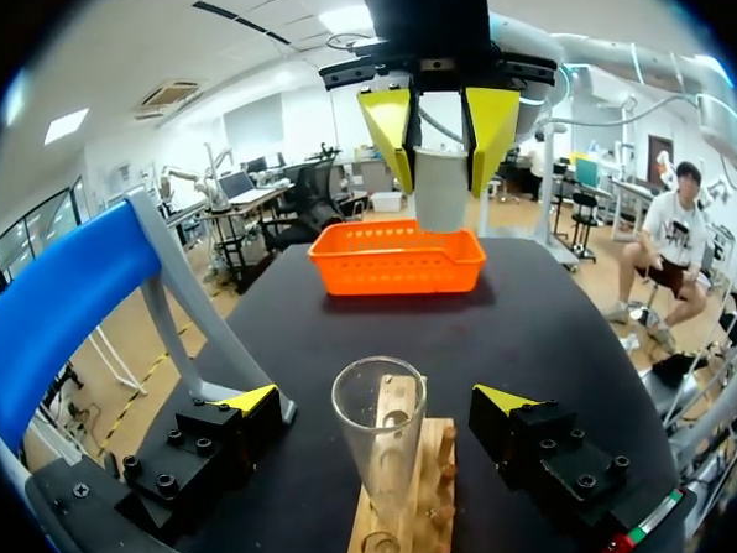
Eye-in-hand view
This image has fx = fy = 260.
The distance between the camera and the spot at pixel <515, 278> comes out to 45.2 cm.
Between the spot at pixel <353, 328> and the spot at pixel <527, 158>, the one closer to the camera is the spot at pixel <353, 328>.
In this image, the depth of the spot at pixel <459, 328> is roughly 35.9 cm.
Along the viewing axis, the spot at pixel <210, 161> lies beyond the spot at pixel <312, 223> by 71.2 cm.
